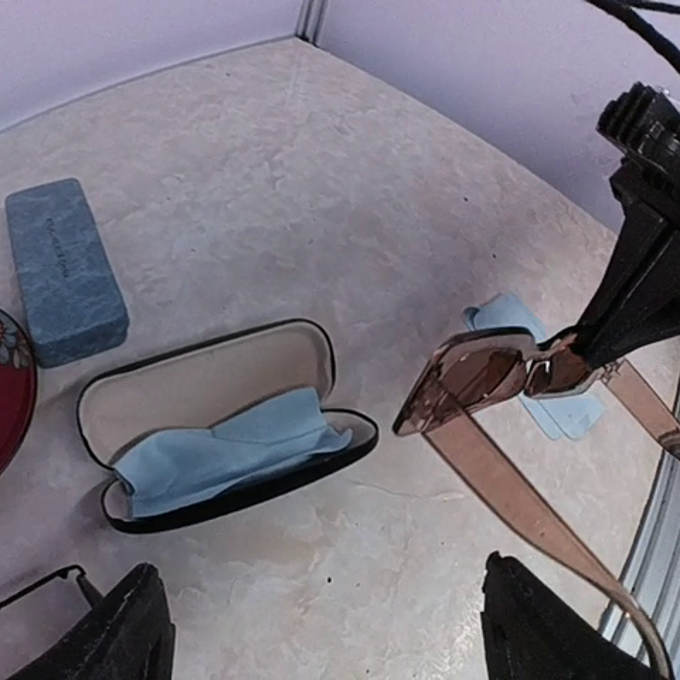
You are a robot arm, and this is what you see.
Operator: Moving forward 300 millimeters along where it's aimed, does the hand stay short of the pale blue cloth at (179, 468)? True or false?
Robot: false
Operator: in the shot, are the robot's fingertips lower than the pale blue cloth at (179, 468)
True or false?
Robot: true
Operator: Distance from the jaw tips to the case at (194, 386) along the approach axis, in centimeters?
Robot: around 18.6 centimeters
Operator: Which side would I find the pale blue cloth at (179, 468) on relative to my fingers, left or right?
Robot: left
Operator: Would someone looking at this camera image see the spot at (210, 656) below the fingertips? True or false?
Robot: true
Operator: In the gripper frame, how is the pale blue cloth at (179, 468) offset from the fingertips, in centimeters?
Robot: left by 8.0 centimeters, down by 9.4 centimeters, forward by 14.7 centimeters
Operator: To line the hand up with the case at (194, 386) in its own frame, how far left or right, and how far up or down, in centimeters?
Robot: left by 7.4 centimeters, down by 6.3 centimeters
